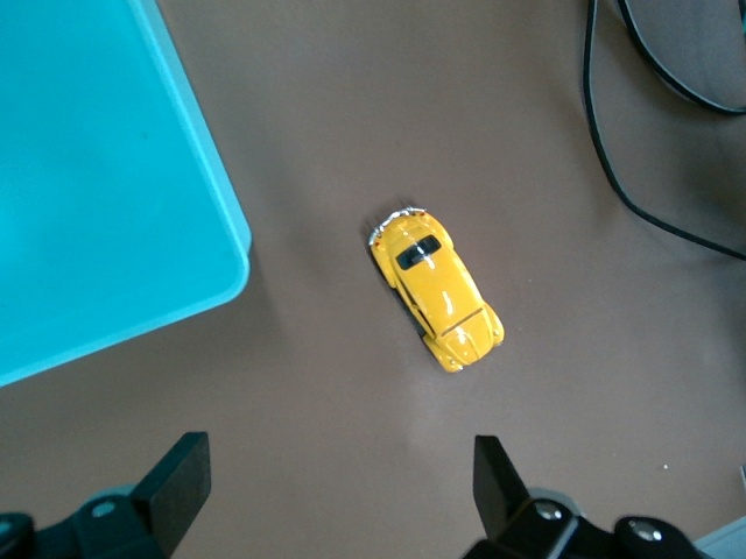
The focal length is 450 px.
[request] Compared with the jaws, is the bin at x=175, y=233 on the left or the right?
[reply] The answer is left.
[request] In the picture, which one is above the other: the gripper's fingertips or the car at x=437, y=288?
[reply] The car at x=437, y=288 appears above the gripper's fingertips in the picture.
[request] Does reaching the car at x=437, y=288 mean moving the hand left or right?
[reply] That's right.
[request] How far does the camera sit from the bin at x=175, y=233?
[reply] 26.3 centimeters or so.
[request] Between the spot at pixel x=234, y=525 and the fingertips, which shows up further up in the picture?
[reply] The fingertips are further up in the picture.
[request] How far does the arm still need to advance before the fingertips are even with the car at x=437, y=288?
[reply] 10.0 centimeters more.
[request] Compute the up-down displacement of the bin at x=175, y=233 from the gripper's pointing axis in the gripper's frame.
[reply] The bin at x=175, y=233 is 7.6 centimeters up.
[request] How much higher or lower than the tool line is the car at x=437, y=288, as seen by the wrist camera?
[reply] Shift 4.4 centimeters up to line up.
